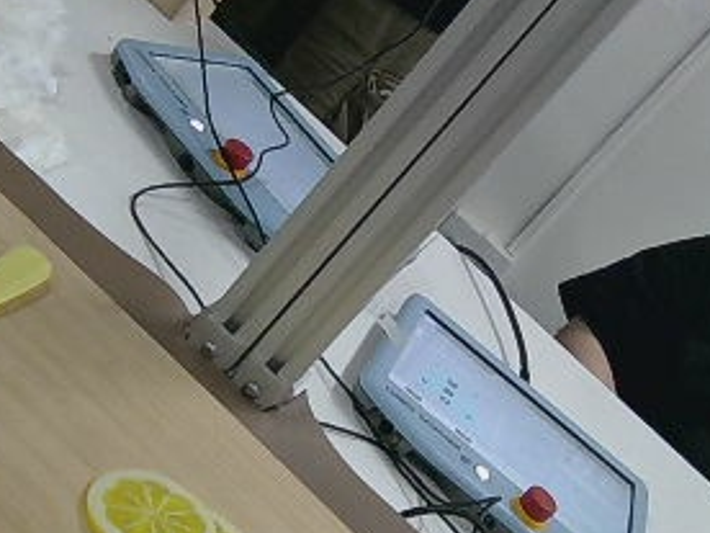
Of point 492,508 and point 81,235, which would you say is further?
point 492,508

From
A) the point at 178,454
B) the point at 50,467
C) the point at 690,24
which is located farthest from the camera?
the point at 690,24

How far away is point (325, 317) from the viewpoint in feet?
2.098

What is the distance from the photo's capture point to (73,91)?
104.1cm

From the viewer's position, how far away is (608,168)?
2504mm

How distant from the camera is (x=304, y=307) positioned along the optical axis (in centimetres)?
64.0

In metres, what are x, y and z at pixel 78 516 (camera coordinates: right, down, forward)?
(-0.115, 0.104, 0.502)

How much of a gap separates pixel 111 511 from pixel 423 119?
24.1 cm

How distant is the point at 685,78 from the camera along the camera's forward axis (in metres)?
2.405

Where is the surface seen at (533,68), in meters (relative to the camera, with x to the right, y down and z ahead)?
(0.086, -0.096, 0.573)

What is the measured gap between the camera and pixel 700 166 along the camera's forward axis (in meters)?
2.447

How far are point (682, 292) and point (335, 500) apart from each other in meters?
1.020

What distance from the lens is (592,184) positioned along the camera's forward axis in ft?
8.277

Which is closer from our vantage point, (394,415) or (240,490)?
(240,490)

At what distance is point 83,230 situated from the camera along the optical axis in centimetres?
68.6

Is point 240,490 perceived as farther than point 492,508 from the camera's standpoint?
No

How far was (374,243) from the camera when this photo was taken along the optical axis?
24.37 inches

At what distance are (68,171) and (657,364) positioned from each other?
2.878 feet

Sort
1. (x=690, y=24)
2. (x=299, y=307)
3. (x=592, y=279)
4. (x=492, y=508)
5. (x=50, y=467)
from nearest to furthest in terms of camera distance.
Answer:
(x=50, y=467) < (x=299, y=307) < (x=492, y=508) < (x=592, y=279) < (x=690, y=24)

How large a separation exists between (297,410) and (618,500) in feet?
1.634

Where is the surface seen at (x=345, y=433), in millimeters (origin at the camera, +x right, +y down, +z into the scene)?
(-7, 129, 915)

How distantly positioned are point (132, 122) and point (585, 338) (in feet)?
2.419

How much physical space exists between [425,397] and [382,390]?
0.057 m
